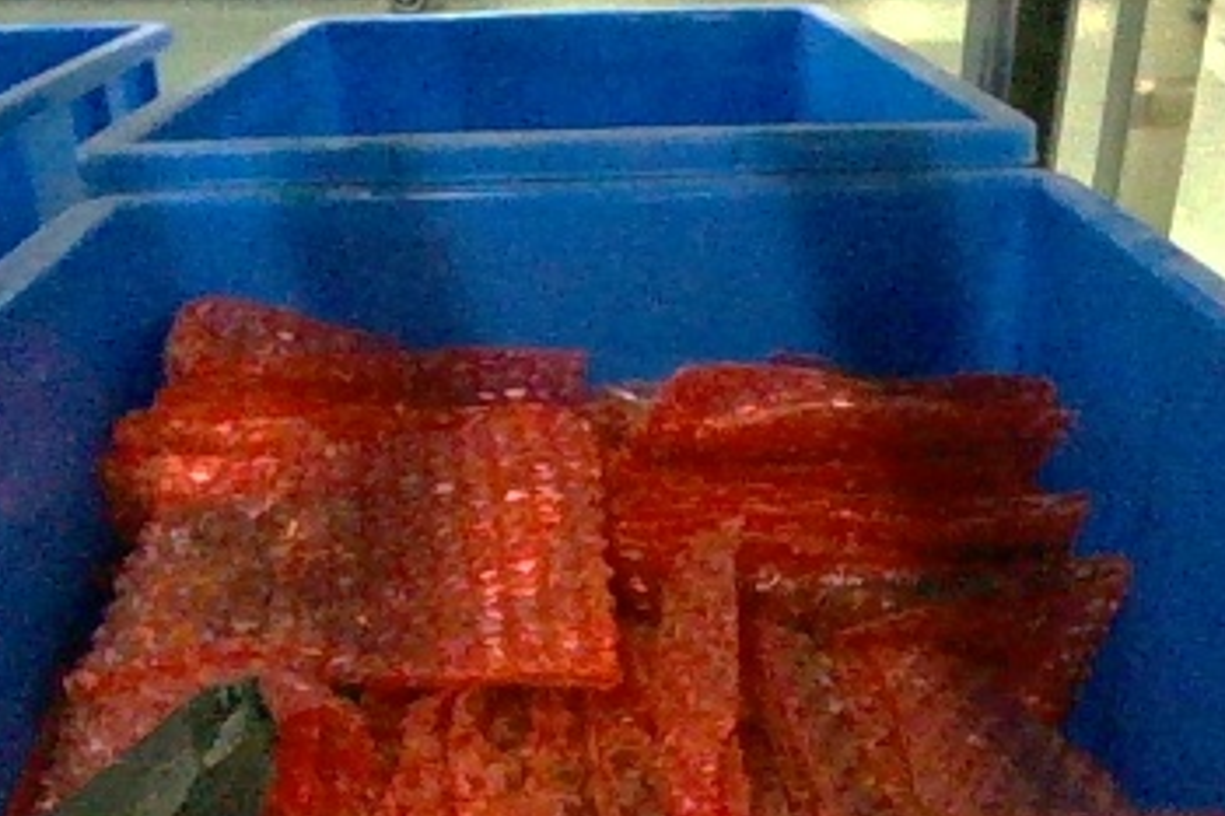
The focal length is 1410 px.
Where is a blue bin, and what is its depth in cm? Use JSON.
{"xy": [491, 96], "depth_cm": 95.1}
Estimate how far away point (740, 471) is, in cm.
43.3
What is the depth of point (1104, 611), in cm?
42.3
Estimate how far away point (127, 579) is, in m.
0.393
